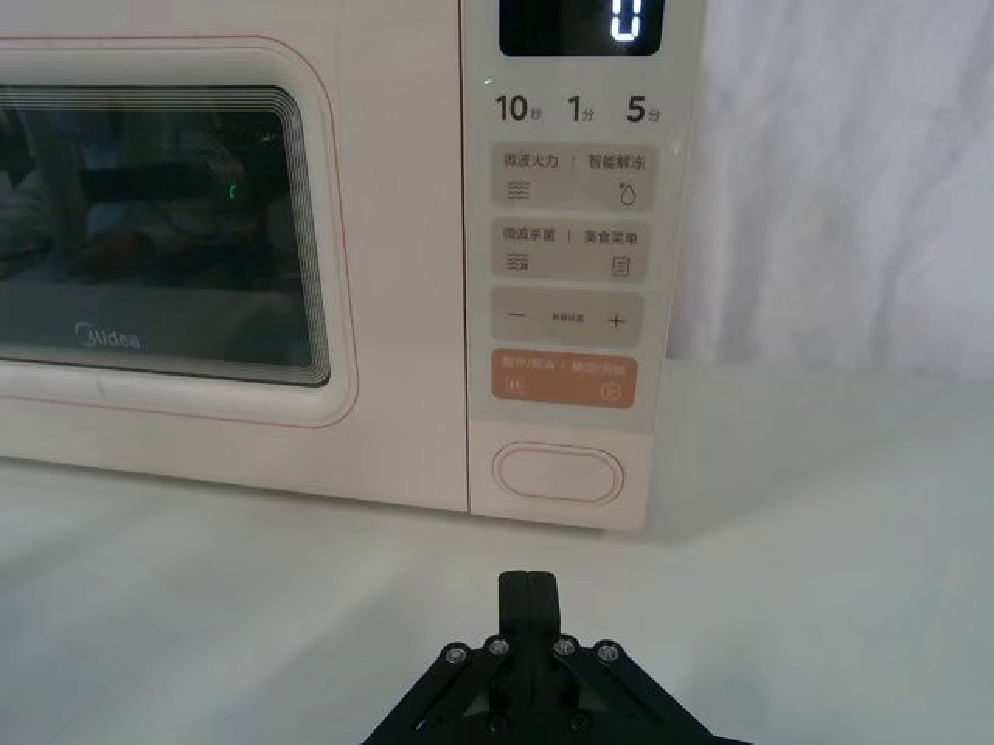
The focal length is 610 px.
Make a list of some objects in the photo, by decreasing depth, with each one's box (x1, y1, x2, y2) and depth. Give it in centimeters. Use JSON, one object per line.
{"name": "white curtain", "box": [669, 0, 994, 379], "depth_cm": 49.2}
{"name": "pink microwave oven", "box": [0, 0, 704, 529], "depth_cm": 23.8}

